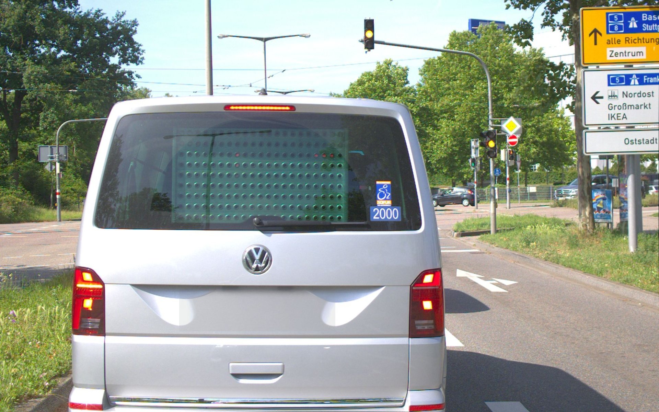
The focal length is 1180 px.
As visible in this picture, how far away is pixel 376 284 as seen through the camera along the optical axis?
213 inches

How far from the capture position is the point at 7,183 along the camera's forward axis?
6590 centimetres

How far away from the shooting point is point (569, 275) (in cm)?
2051

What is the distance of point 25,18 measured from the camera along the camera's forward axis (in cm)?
7429

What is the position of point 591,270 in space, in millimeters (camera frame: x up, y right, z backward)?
(-1135, 4422, -19684)

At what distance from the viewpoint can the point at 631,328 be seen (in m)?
12.9

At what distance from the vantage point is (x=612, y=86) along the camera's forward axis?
2332 cm

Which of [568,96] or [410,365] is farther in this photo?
[568,96]

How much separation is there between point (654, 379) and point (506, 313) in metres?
4.85

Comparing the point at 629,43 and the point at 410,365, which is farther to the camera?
the point at 629,43

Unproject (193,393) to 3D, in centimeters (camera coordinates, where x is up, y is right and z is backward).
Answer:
(-87, -61, -537)

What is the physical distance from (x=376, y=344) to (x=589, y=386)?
431 centimetres

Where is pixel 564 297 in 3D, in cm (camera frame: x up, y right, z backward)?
(-135, 337, -1669)

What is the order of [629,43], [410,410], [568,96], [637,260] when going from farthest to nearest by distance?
1. [568,96]
2. [629,43]
3. [637,260]
4. [410,410]

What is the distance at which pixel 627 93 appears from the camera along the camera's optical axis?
23.3m

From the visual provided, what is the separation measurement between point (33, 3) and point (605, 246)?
58103 mm

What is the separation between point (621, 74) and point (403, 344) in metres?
19.0

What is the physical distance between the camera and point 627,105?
917 inches

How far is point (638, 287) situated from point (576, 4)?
1284 cm

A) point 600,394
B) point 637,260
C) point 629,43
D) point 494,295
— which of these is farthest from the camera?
point 629,43

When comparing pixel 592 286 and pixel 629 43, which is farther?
pixel 629 43

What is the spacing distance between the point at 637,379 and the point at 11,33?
7497cm

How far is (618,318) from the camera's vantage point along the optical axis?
46.0 feet
